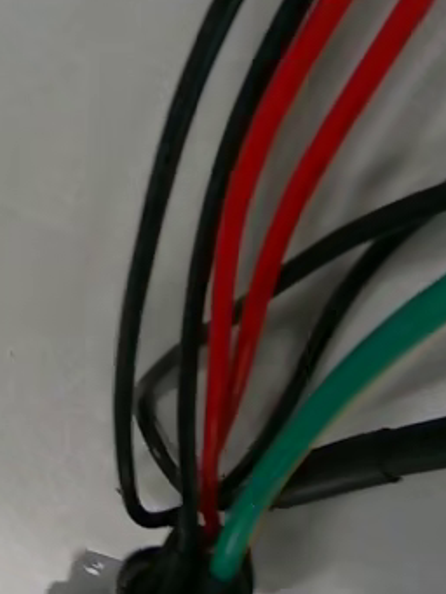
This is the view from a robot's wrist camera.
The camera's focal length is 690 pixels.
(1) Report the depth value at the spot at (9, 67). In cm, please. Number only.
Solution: 7.9
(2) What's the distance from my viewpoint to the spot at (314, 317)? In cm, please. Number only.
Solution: 8.1
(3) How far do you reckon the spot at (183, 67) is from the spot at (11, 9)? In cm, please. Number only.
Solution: 2.2
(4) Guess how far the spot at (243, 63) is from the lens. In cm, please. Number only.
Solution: 6.9
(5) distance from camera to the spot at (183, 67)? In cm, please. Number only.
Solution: 7.0
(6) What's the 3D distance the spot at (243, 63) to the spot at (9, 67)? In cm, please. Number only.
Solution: 2.9
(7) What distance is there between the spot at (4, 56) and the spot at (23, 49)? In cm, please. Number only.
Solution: 0.3
